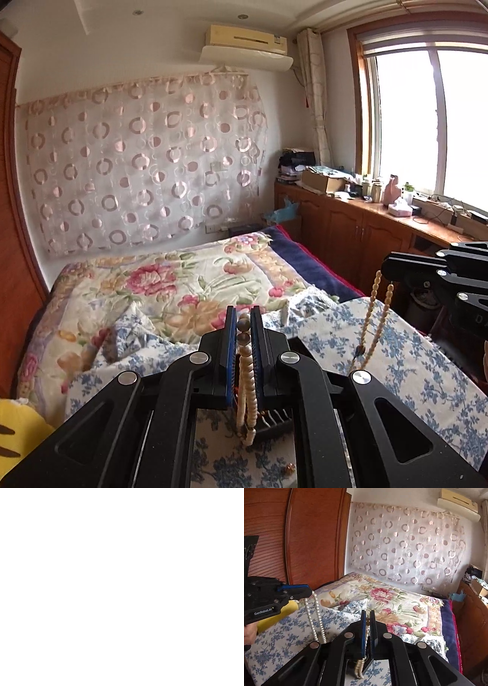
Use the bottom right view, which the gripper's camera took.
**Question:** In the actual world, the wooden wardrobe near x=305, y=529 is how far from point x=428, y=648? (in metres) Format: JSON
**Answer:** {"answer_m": 1.136}

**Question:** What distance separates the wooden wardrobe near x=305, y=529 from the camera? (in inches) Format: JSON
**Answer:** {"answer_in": 32.2}

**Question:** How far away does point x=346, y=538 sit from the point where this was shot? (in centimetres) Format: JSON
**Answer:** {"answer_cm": 224.2}

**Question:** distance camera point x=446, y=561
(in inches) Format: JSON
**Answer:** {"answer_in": 60.6}

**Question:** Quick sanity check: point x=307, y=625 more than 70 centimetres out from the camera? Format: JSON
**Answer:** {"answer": false}

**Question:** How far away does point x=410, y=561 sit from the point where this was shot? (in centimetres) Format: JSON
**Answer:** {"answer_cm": 187.7}

